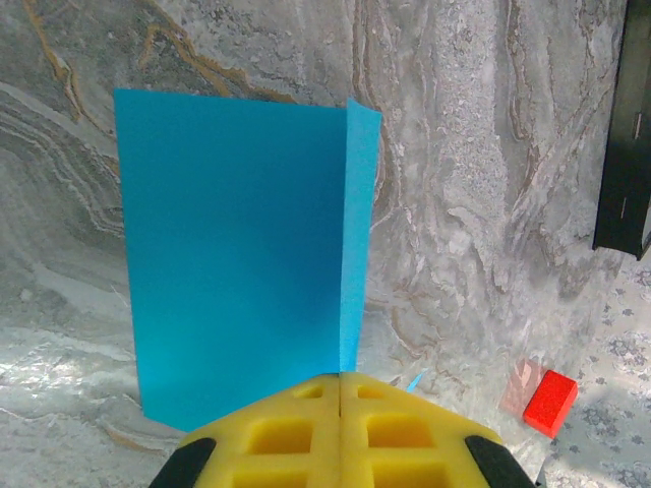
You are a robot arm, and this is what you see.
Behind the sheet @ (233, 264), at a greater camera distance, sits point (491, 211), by 13.8cm.
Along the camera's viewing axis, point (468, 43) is 18.9cm out.
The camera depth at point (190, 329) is 11.7cm.
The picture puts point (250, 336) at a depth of 11.9cm.
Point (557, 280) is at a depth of 37.8cm.
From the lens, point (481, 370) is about 31.1cm away.
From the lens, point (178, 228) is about 10.9cm away.
